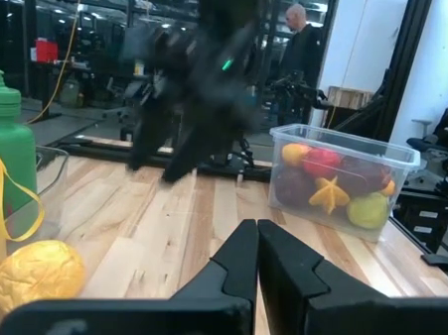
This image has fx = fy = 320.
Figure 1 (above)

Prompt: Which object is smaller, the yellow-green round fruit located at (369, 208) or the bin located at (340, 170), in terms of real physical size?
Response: the yellow-green round fruit

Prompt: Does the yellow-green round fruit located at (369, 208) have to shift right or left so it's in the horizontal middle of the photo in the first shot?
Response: left

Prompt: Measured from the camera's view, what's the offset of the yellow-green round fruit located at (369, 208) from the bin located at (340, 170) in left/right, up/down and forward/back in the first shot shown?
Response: right 4.8 cm, down 6.4 cm, back 0.3 cm

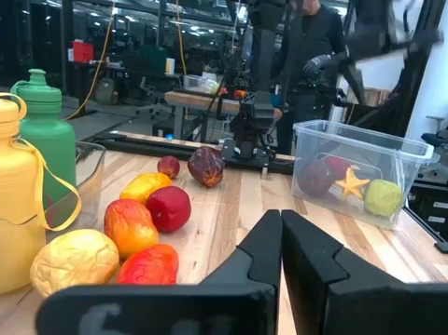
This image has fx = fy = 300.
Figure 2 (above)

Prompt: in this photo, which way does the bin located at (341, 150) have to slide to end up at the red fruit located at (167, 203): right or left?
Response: left

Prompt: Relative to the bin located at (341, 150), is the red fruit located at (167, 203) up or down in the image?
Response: down

